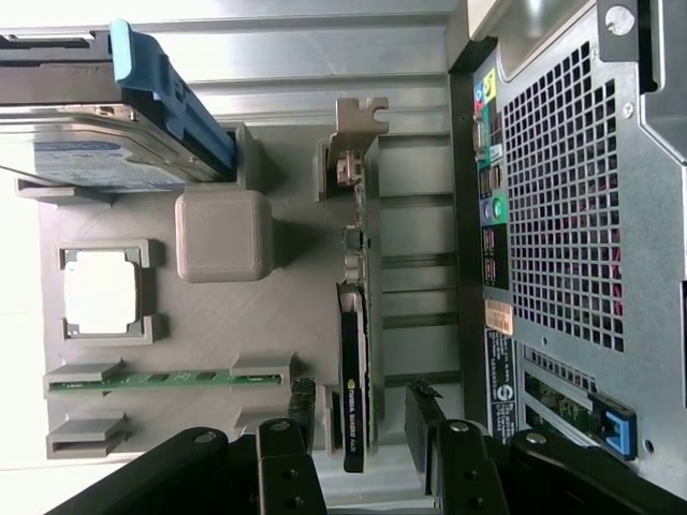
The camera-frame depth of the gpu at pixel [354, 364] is 19.9 centimeters.
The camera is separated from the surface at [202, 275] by 13.3 centimeters.
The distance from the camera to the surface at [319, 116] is 27.7 centimeters.
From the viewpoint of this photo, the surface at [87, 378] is 24.6 centimeters away.
